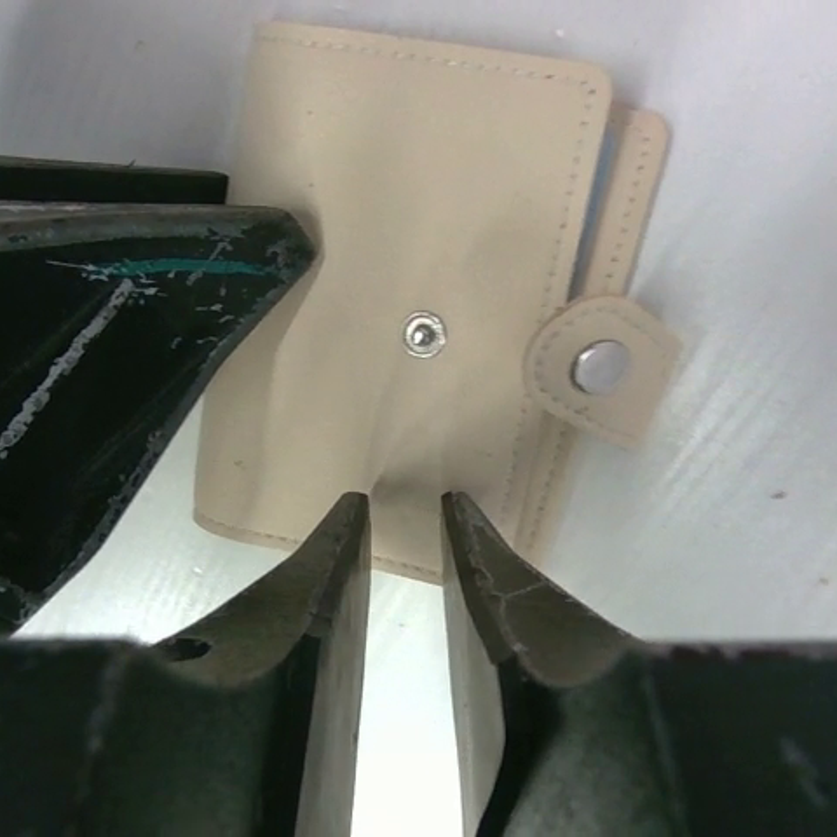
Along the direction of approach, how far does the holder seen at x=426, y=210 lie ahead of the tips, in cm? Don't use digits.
Four centimetres
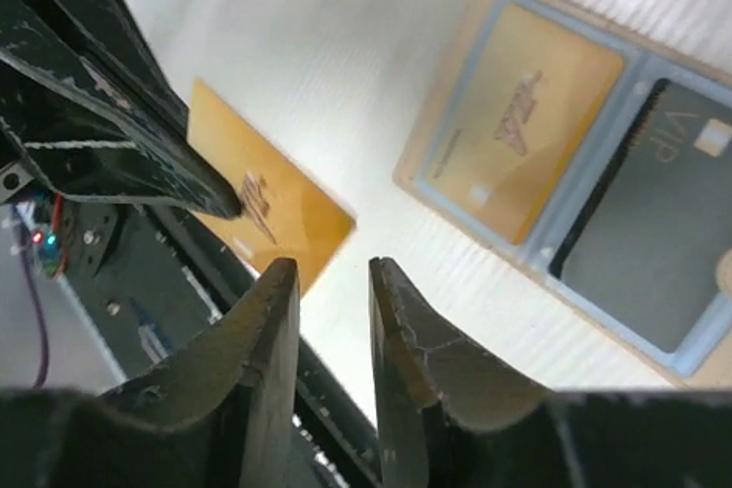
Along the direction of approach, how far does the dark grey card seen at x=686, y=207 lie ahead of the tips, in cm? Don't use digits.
Six centimetres
